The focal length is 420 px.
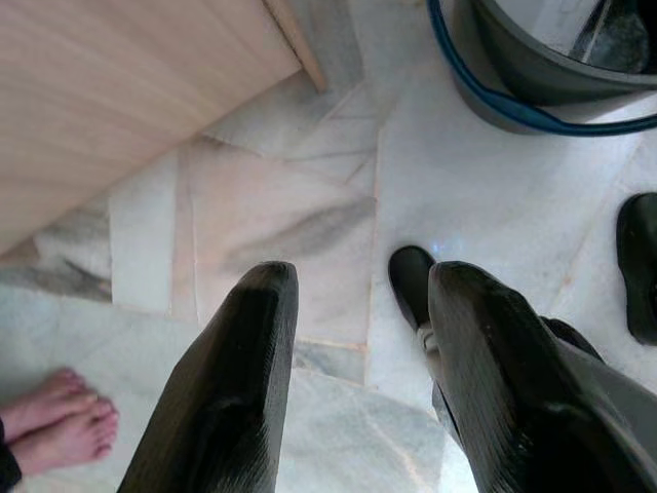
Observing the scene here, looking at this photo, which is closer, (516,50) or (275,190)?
(516,50)

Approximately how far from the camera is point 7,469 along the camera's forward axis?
0.619 meters

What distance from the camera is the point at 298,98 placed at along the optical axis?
0.601 metres

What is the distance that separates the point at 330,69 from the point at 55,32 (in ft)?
1.182

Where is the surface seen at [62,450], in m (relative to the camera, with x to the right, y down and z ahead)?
(-0.446, 0.337, 0.676)

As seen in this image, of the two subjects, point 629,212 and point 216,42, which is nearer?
point 216,42

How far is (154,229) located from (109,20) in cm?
39.1

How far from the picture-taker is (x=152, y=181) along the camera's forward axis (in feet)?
2.146

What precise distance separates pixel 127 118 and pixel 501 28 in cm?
39.5

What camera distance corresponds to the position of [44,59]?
325mm

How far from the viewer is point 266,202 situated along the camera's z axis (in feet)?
2.063

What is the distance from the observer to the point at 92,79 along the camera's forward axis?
0.374 metres

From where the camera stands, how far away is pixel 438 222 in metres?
0.592

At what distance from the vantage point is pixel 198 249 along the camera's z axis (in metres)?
0.652

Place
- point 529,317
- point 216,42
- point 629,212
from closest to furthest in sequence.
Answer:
1. point 529,317
2. point 216,42
3. point 629,212

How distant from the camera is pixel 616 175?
551 mm

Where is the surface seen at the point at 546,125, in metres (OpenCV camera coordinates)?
(0.234, -0.131, 0.453)

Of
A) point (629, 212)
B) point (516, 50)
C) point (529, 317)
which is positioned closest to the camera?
point (529, 317)

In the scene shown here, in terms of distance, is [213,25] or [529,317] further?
[213,25]

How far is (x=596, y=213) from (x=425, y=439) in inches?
15.90

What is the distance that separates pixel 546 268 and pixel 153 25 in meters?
0.548

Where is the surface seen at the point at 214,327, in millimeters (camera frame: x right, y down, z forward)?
(-21, 14, 71)

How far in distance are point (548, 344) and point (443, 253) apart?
545 millimetres
